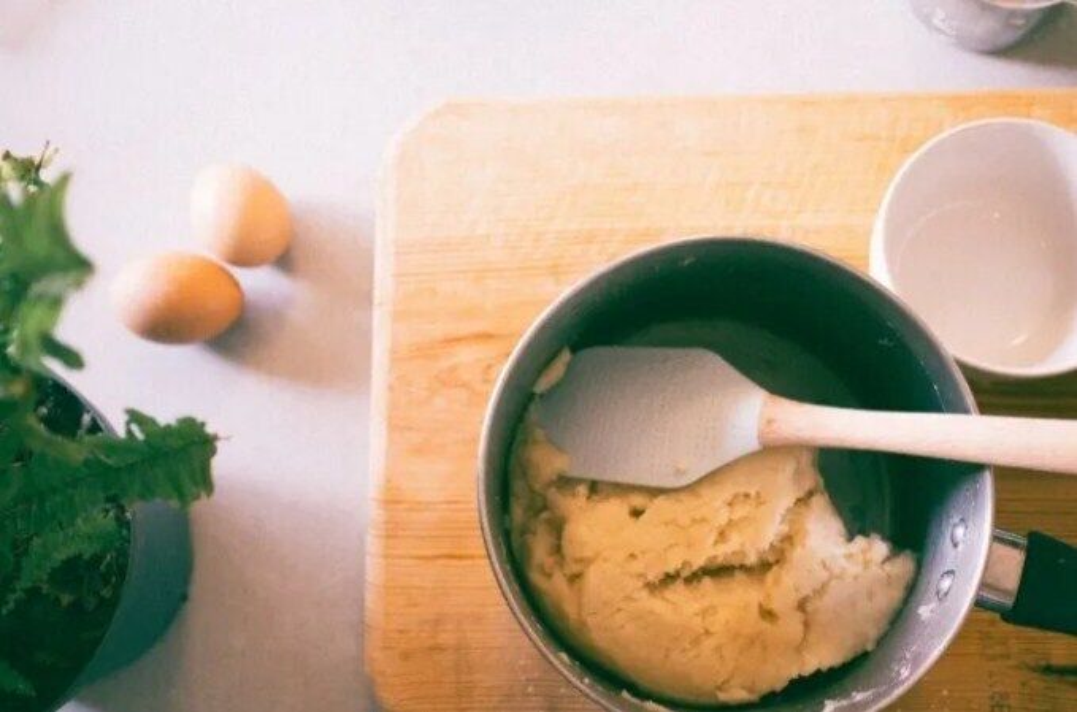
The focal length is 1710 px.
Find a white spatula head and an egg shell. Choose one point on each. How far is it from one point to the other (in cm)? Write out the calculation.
White spatula head: pixel (651, 414), depth ≈ 66.1 cm
Egg shell: pixel (176, 298), depth ≈ 74.8 cm
Offset across the image ≈ 20.7 cm
Depth offset = 74.8 - 66.1 = 8.7 cm
Straight-line distance = √(offset across the image² + depth offset²) = √(20.7² + 8.7²) = 22.5 cm
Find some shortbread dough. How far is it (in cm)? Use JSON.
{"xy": [701, 574], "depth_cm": 66.2}
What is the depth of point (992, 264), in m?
0.73
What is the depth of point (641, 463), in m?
0.66
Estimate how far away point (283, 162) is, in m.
0.82
